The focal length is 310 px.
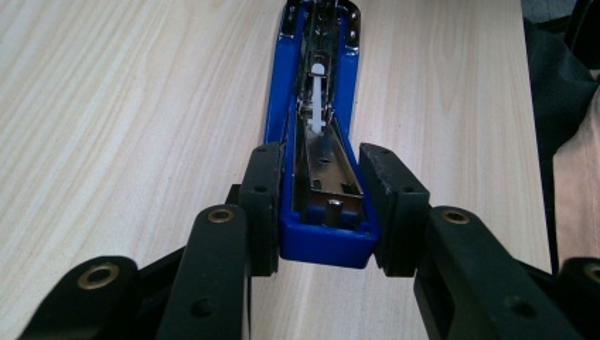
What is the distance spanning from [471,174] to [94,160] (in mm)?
226

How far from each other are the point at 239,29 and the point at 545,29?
4.388 ft

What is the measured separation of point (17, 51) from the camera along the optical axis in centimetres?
19.4

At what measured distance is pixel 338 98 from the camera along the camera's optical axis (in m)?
0.19

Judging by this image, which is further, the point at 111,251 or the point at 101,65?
the point at 101,65

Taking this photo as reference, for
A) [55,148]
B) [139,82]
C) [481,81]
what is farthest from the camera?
[481,81]

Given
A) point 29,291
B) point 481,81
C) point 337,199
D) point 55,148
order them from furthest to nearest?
1. point 481,81
2. point 55,148
3. point 29,291
4. point 337,199

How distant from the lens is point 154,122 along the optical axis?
0.18 metres

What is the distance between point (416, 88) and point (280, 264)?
0.15m

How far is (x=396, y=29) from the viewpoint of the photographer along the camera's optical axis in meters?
0.24

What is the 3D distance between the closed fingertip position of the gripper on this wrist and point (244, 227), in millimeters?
50

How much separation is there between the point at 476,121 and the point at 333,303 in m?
0.16

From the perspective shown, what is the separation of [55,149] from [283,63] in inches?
5.59

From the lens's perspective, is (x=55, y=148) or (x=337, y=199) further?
(x=55, y=148)

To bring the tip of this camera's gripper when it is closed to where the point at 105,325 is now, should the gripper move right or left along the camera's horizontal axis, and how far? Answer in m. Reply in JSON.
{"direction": "left", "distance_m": 0.041}

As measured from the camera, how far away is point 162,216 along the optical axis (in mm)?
164

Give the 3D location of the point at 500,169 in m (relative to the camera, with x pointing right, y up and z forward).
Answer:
(0.130, 0.001, 0.198)

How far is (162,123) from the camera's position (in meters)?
0.18

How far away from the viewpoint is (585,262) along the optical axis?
0.201 feet

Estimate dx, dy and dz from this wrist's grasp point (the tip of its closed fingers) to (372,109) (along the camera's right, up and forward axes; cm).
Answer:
(3.9, 4.2, 9.3)

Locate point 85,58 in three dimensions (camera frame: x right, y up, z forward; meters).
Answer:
(-0.139, 0.072, 0.197)

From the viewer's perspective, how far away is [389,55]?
225 millimetres

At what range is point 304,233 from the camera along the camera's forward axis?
0.254ft

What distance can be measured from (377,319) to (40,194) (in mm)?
187

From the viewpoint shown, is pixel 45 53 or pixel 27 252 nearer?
pixel 27 252

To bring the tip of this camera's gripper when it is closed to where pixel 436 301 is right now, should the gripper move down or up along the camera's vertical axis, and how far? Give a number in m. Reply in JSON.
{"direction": "down", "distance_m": 0.028}

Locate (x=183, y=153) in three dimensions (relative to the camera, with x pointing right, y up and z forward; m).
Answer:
(-0.068, 0.010, 0.179)
